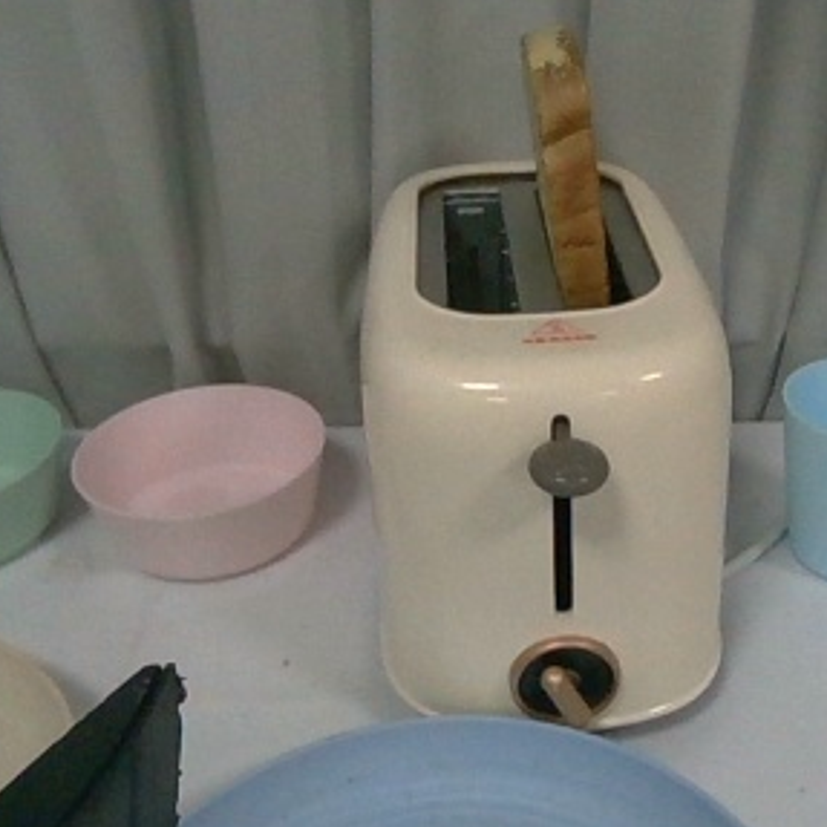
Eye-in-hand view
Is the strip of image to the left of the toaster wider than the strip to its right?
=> yes
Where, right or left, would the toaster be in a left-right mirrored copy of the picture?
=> left
